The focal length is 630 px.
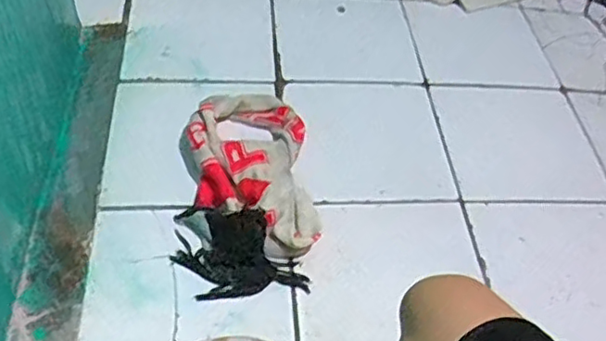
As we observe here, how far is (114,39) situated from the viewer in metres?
1.31

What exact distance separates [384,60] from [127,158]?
2.034 feet

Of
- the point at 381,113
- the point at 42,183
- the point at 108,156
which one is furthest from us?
the point at 381,113

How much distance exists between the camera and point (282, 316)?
0.91m

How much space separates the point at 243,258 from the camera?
3.123 ft

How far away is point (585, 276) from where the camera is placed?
103.1cm

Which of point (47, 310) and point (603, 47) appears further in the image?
point (603, 47)

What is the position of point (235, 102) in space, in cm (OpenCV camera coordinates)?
(-12.4, -12.6, 117.7)

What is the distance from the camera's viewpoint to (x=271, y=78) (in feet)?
4.12

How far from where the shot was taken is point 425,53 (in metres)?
1.77

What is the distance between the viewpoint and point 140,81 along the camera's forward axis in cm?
123.6

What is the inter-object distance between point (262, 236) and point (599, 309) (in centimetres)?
56.4

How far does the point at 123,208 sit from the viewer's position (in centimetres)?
103.1

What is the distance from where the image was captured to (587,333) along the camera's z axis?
103.8 centimetres

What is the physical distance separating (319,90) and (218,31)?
25.4cm

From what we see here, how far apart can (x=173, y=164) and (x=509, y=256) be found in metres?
0.59

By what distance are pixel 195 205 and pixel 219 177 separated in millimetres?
59

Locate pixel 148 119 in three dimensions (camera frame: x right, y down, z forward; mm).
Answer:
(-287, -95, 1188)

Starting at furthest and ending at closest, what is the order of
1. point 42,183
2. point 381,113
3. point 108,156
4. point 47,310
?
point 381,113, point 108,156, point 42,183, point 47,310

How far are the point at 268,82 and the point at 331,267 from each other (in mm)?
444

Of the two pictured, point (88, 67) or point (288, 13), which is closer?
point (88, 67)

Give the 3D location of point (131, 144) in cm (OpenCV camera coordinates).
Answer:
(-30.6, -4.7, 113.7)

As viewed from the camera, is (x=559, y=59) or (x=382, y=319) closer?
(x=382, y=319)
